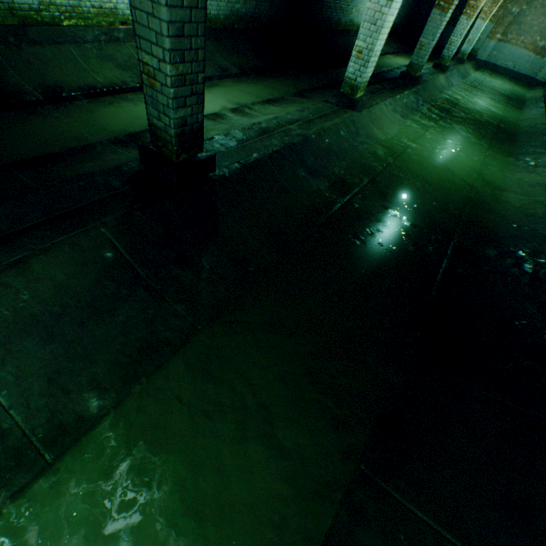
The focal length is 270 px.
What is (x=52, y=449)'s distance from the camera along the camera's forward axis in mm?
1751

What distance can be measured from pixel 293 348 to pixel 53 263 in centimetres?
222

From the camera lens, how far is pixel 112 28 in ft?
19.4

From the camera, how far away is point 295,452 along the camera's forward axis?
2113 mm

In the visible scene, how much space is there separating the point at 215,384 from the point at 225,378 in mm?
98

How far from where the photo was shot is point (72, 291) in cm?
228

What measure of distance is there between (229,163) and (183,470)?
3404 mm

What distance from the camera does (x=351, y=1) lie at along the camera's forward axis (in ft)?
40.5

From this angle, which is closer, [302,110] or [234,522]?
[234,522]

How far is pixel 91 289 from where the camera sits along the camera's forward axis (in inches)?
92.7

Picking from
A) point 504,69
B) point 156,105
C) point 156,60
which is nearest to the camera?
point 156,60

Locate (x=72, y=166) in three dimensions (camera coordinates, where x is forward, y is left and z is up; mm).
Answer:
(3518, 2578, 1369)

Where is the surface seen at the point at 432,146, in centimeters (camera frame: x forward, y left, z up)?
(720, -422, 334)

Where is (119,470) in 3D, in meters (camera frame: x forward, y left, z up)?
(1.84, 1.04, -1.33)

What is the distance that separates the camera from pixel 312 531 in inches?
72.5

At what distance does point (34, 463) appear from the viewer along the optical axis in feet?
5.55

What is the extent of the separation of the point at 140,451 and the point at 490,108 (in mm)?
16305

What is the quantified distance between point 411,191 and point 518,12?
852 inches

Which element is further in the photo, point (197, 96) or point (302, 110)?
point (302, 110)

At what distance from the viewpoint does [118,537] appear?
1.65m

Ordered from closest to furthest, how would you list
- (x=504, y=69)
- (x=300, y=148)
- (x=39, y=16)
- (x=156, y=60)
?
(x=156, y=60)
(x=300, y=148)
(x=39, y=16)
(x=504, y=69)

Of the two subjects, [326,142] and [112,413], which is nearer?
[112,413]

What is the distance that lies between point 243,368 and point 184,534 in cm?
111
